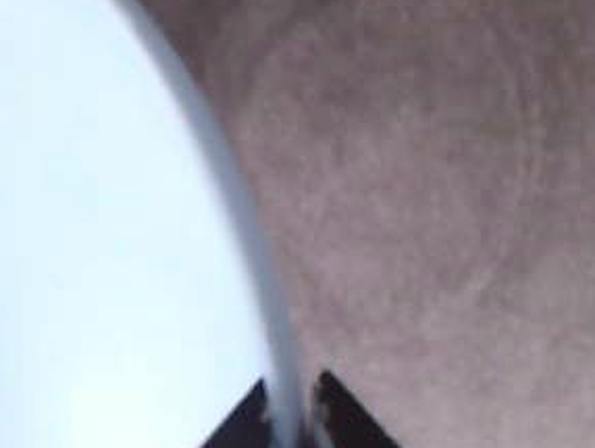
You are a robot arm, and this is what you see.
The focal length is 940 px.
Query: nearer the camera? the spot at (256, 390) or the spot at (579, 382)
Options: the spot at (579, 382) | the spot at (256, 390)
Result: the spot at (256, 390)
Query: Say the depth of the spot at (544, 380).
Options: 5.7 cm | 11.7 cm | 23.8 cm | 48.4 cm
Result: 23.8 cm
Query: Depth order question: does the spot at (564, 113) come after the spot at (96, 148) going away from the camera?
Options: Yes | No
Result: Yes
Query: Is it more than 50 cm from the camera to the spot at (358, 315)?
Options: Yes | No
Result: No
